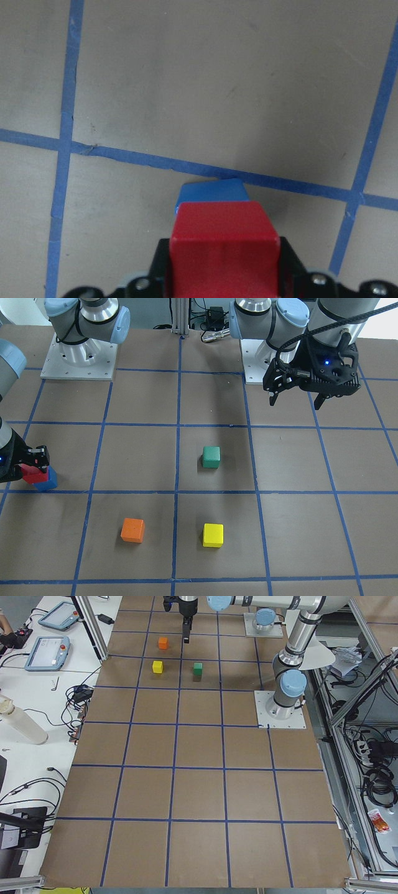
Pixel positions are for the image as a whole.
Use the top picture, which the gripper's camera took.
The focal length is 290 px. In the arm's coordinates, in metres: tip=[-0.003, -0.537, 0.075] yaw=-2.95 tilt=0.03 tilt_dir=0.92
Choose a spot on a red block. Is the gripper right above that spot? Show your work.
Red block: at (224, 249)
Where the gripper would land: (222, 254)
Error right in the picture ≈ -0.001 m
Error up in the picture ≈ 0.020 m
Picture right, in the arm's axes = (cos(yaw), sin(yaw)) = (cos(-2.95), sin(-2.95)) = (-0.982, -0.190)
Picture up, in the arm's axes = (-sin(yaw), cos(yaw)) = (0.190, -0.982)
Move = error right × picture right + error up × picture up = -0.001 × (-0.982, -0.190) + 0.020 × (0.190, -0.982) = (0.005, -0.019) m
New position = tip + move = (-0.003, -0.537) + (0.005, -0.019) = (0.002, -0.556) m
Length of the move = √(0.005² + (-0.019)²) = 0.01965 m
Lined up (within 0.02 m)? 0.01965 < 0.02, so yes
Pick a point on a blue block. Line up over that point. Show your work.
Blue block: at (211, 192)
Where the gripper would land: (222, 254)
Error right in the picture ≈ -0.006 m
Error up in the picture ≈ 0.023 m
Picture right, in the arm's axes = (cos(yaw), sin(yaw)) = (cos(-2.95), sin(-2.95)) = (-0.982, -0.190)
Picture up, in the arm's axes = (-sin(yaw), cos(yaw)) = (0.190, -0.982)
Move = error right × picture right + error up × picture up = -0.006 × (-0.982, -0.190) + 0.023 × (0.190, -0.982) = (0.010, -0.021) m
New position = tip + move = (-0.003, -0.537) + (0.010, -0.021) = (0.007, -0.558) m
Length of the move = √(0.010² + (-0.021)²) = 0.023 m
Lined up to begin with (within 0.02 m)? 0.023 ≥ 0.02, so no
